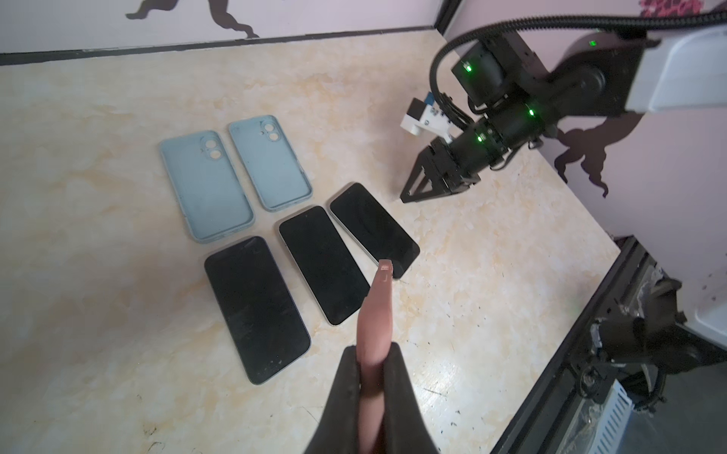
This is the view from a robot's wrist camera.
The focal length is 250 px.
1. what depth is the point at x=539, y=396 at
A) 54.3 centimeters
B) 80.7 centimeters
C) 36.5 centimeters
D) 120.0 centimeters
C
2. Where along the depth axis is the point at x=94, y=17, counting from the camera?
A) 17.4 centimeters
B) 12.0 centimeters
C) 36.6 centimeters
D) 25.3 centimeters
C
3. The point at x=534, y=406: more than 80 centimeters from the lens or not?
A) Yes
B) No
B
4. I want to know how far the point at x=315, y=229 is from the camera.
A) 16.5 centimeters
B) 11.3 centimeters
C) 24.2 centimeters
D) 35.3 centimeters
D
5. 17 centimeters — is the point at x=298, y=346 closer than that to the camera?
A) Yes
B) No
B
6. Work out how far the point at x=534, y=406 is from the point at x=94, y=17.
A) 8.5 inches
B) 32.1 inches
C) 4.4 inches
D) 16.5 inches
B
